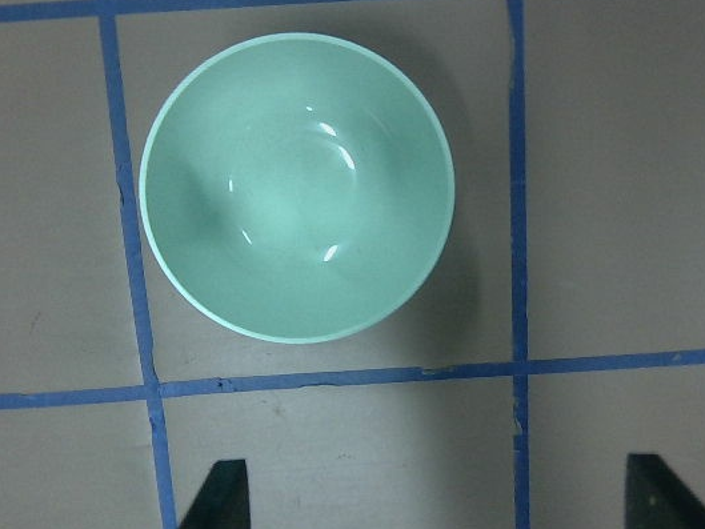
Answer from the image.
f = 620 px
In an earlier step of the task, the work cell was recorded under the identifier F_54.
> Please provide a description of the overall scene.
An empty, light green bowl rests on a greyish-beige surface that is divided into a grid by strips of blue tape. Two dark gripper tips are partly visible along the bottom edge of the picture.
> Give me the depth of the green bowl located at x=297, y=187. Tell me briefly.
37.3 centimeters or so.
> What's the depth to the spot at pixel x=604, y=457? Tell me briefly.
About 41.0 centimeters from the camera.
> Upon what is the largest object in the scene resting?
On the flat surface marked with tape.
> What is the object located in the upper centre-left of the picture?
It is a light green bowl.
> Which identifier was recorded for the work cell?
F_54
